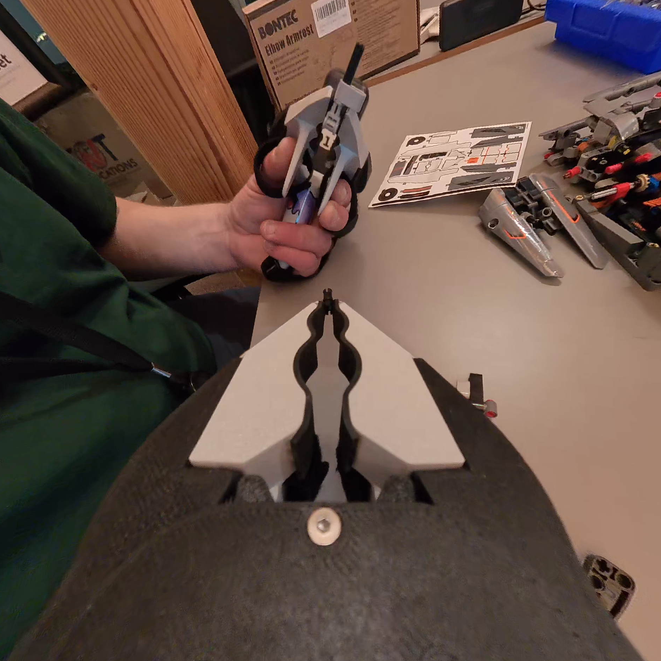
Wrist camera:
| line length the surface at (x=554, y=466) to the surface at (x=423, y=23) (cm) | 80.1 |
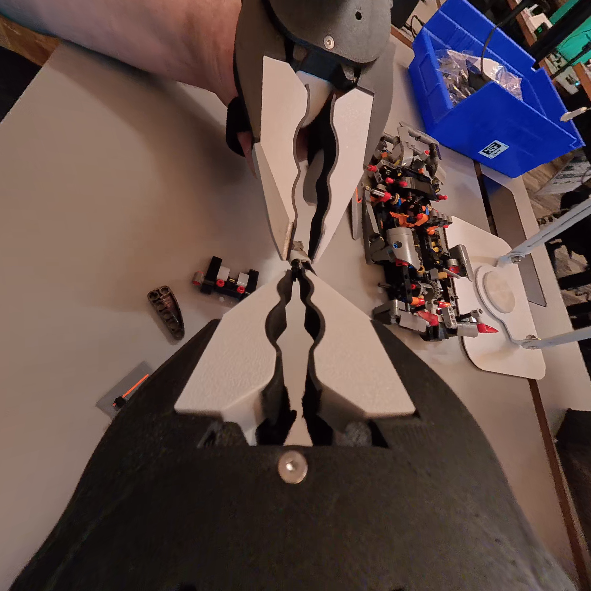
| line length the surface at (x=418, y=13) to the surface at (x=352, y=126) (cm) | 78.6 |
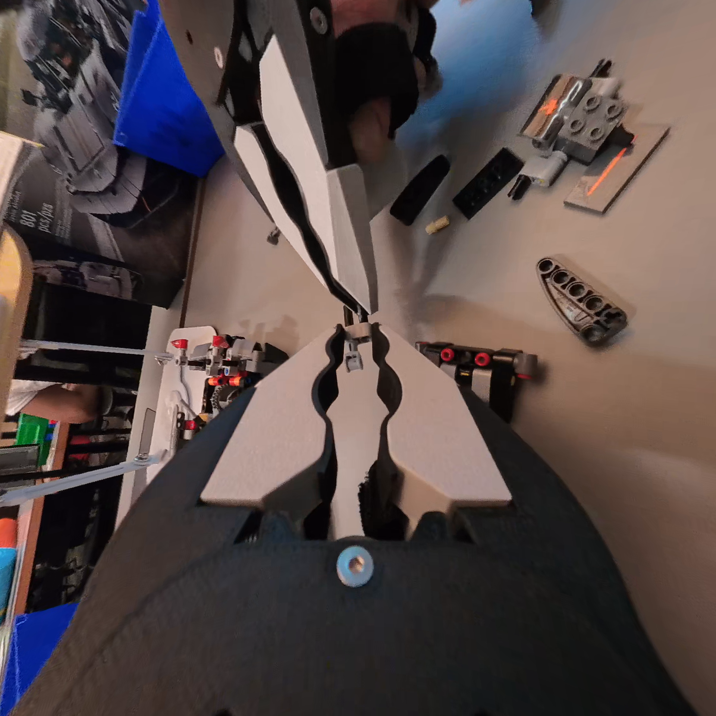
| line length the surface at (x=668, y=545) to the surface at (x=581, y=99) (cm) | 16.1 |
